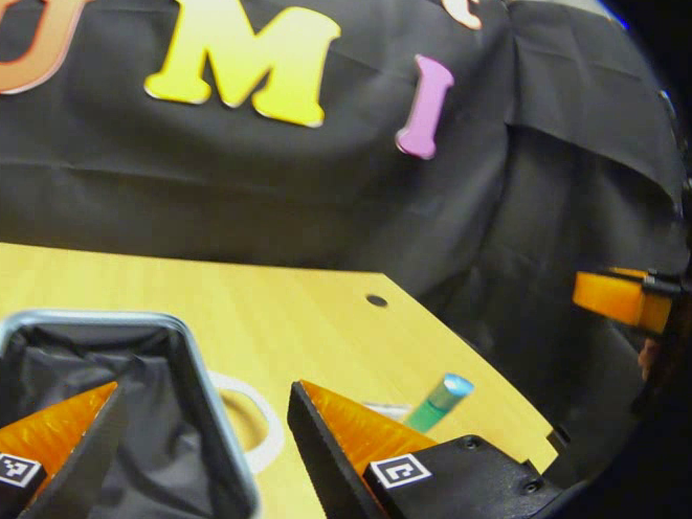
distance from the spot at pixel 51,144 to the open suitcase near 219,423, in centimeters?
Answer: 56.0
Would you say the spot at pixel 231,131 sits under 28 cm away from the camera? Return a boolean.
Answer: False
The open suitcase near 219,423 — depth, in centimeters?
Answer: 23.8
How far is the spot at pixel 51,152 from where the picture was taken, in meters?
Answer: 0.374
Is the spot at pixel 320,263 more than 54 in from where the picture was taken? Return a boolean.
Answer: False
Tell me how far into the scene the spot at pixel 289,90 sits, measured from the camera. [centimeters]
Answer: 55.3
